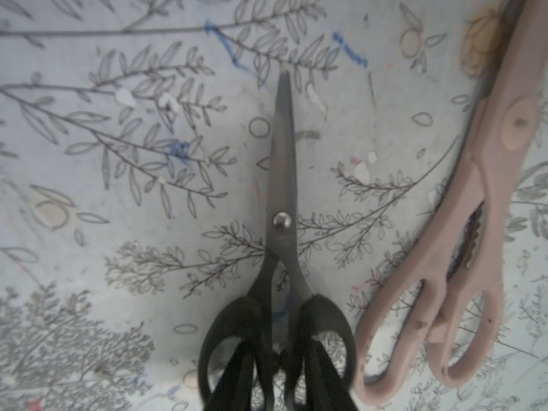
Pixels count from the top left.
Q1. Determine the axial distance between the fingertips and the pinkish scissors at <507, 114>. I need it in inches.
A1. approximately 1.1 inches

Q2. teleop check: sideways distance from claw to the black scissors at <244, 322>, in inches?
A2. left 0.5 inches

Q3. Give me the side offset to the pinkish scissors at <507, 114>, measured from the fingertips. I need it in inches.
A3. right 3.1 inches

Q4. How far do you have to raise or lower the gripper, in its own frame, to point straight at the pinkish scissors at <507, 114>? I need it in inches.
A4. up 3.1 inches

